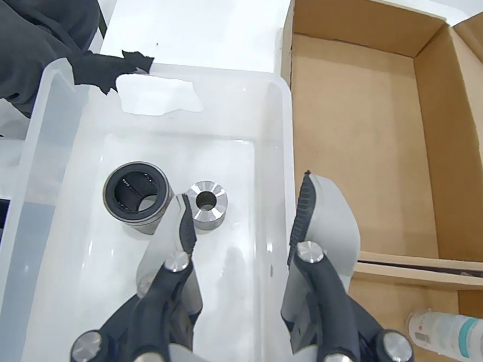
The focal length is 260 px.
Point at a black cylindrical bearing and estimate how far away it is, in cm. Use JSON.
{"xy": [138, 193], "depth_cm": 24.8}
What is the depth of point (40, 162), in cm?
18.8
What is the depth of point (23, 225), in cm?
17.0
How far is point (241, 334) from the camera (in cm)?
25.2
